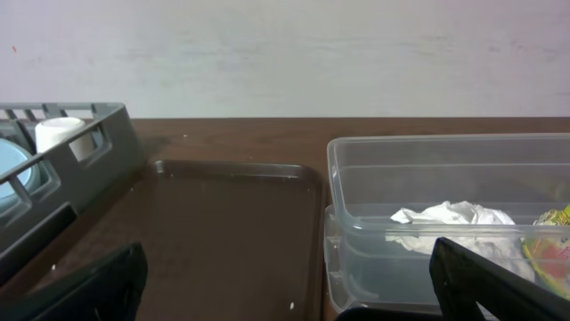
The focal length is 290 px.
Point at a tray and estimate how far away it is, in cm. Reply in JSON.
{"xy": [223, 218], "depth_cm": 35.5}
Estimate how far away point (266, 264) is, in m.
0.29
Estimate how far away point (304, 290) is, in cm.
26.4
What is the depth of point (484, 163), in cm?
30.0
